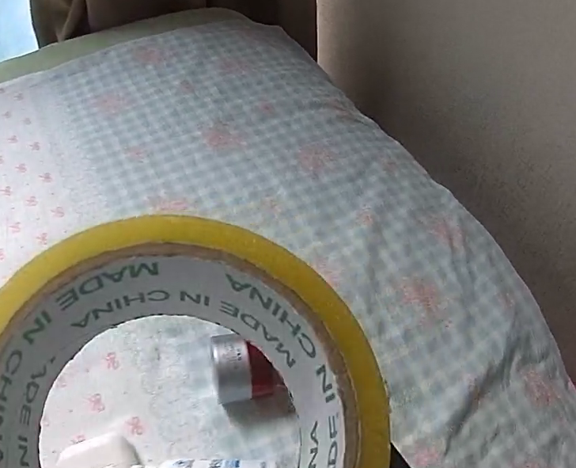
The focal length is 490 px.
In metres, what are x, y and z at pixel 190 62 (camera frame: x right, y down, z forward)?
(-0.124, -0.243, 0.642)

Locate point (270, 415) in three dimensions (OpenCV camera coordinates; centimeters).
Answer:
(-1.0, 14.0, 36.0)

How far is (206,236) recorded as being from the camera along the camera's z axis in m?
0.101

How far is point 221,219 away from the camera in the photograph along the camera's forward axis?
472 mm

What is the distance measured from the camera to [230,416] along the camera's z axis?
0.356 meters

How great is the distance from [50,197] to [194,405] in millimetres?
280

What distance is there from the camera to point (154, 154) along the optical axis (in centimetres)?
52.5

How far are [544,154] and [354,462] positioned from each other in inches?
22.54

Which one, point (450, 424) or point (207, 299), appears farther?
point (450, 424)

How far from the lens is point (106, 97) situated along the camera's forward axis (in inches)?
23.08

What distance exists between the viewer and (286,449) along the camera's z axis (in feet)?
1.126

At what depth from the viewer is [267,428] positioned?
35.3 cm

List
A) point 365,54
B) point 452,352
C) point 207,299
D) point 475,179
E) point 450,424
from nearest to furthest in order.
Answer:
point 207,299 < point 450,424 < point 452,352 < point 475,179 < point 365,54

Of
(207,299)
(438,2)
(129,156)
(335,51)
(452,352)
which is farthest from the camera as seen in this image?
(335,51)

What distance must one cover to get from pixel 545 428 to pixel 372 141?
37.2 cm

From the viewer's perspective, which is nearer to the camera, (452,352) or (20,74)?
(452,352)

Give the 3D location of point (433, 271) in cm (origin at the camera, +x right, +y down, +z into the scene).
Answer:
(14.3, 3.2, 45.7)

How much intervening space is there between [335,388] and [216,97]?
54.6cm

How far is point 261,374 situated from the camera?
0.341 metres

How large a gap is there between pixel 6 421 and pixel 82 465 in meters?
0.277

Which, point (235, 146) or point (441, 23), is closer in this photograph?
point (235, 146)

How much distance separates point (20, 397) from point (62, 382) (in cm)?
31.4

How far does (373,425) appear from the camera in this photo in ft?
0.311
